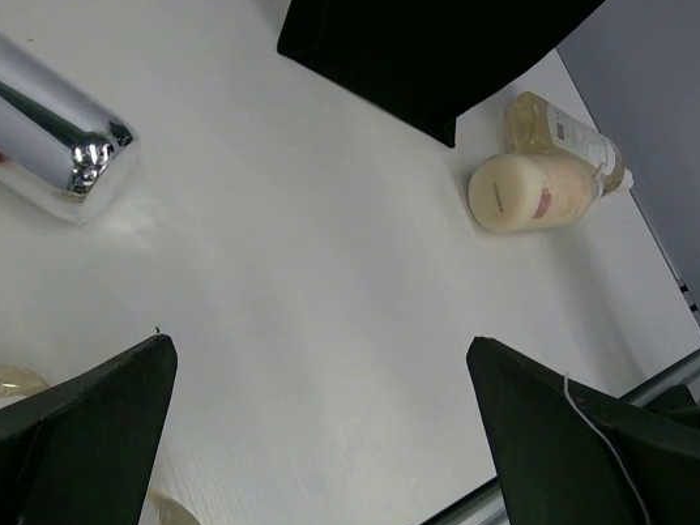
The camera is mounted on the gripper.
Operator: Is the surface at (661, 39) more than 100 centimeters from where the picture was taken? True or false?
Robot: false
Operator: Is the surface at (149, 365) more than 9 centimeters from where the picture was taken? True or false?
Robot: true
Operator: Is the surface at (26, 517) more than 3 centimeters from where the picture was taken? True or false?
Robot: true
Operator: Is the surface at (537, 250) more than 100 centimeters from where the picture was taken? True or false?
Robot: false
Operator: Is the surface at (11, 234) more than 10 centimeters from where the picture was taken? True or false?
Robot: true
